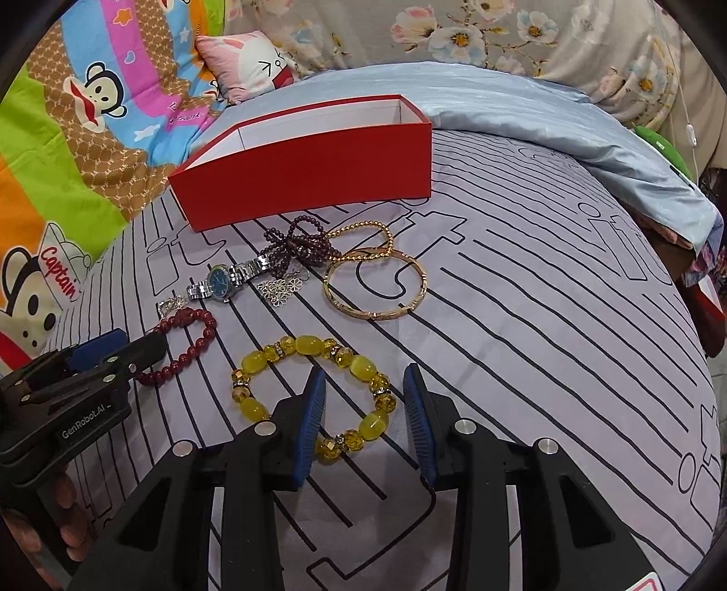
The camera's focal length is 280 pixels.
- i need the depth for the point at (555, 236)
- 176mm.
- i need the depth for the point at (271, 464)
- 66mm.
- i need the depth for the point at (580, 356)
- 117mm.
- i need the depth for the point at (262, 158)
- 188mm.
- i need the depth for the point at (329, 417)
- 121mm.
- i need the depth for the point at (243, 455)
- 64mm.
